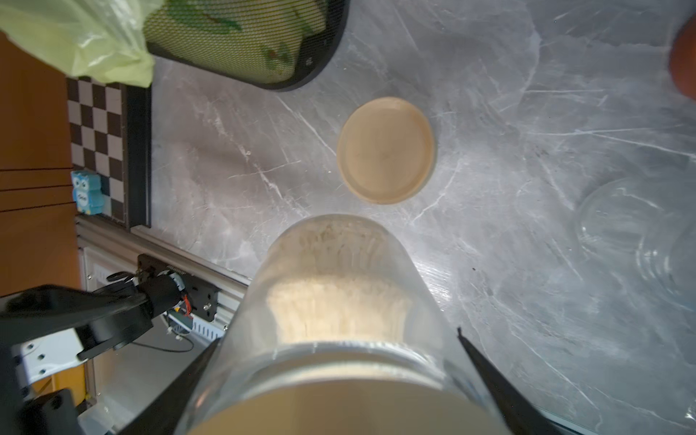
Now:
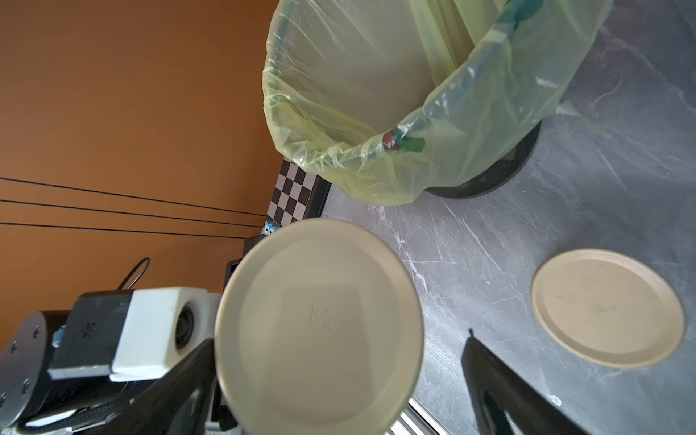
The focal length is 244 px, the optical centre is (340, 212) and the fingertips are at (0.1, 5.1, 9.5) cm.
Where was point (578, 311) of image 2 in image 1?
[371, 164]
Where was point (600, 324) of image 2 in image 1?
[385, 169]
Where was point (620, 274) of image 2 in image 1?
[394, 118]
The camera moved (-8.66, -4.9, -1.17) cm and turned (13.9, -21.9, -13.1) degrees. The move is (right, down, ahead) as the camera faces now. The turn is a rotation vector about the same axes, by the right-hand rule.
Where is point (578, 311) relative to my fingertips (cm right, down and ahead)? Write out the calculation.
In image 1: (371, 164)
Lens distortion: small
With the camera's turn undone = (371, 164) rotated by (-13.9, 21.9, 13.1) degrees = (479, 243)
Shift in x = 479 − 578 = -99 px
Pixels from centre = 479 − 340 = 139 px
Depth = (focal length × move right − pixels from centre × move ahead) / shift = (244 × (-8.66) − 139 × (-1.17)) / (-99) = (-2113.04 − (-162.63)) / (-99) = -1950.41 / (-99) = 19.7 cm
Right of the camera ≈ 19.2 cm
Down from the camera ≈ 7.5 cm
From the fingertips = (right, down, depth) − fingertips = (19.2, 7.5, 19.7) − (0.1, 5.1, 9.5) = (19.1, 2.4, 10.2) cm
If I closed now, would that point be between the fingertips? no
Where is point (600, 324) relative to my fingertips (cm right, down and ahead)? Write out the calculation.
In image 1: (385, 169)
Lens distortion: small
With the camera's turn undone = (385, 169) rotated by (-13.9, 21.9, 13.1) degrees = (497, 252)
Shift in x = 497 − 600 = -103 px
Pixels from centre = 497 − 340 = 157 px
Depth = (focal length × move right − pixels from centre × move ahead) / shift = (244 × (-8.66) − 157 × (-1.17)) / (-103) = (-2113.04 − (-183.69)) / (-103) = -1929.35 / (-103) = 18.7 cm
Right of the camera ≈ 20.0 cm
Down from the camera ≈ 8.0 cm
From the fingertips = (right, down, depth) − fingertips = (20.0, 8.0, 18.7) − (0.1, 5.1, 9.5) = (19.9, 2.9, 9.2) cm
If I closed now, would that point be between the fingertips? no
